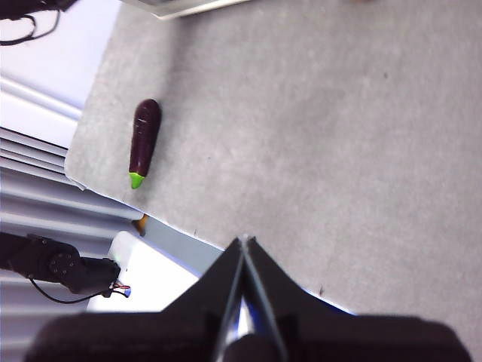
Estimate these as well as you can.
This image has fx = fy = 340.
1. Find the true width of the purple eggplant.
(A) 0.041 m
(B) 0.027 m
(A)
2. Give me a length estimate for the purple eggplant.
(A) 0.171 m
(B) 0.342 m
(A)
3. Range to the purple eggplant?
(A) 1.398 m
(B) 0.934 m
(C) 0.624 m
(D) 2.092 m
(C)
